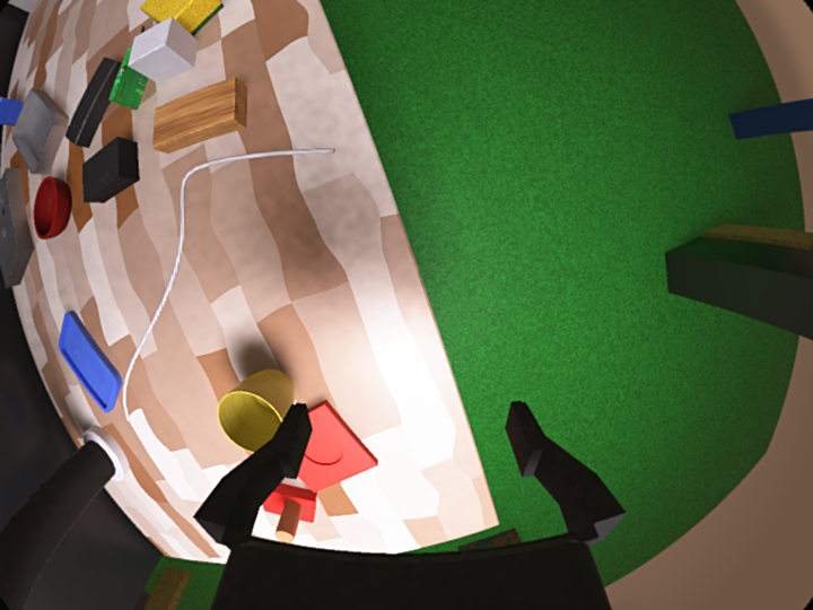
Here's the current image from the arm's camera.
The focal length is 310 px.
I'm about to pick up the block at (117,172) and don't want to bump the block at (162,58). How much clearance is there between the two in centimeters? 6.5 cm
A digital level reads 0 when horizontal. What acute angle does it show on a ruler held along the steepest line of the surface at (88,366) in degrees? 0°
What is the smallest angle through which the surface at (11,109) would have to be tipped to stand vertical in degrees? 0°
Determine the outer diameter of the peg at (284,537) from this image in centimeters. 2.1 cm
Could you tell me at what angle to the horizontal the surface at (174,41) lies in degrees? 90°
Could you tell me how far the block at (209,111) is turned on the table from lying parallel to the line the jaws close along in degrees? 4°
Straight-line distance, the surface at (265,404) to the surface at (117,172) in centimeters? 26.6 cm
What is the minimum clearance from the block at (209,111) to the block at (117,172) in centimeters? 4.3 cm
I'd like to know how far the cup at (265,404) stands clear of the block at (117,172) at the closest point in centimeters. 22.3 cm
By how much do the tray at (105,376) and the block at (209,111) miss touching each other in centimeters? 24.2 cm
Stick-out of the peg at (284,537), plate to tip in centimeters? 4.6 cm
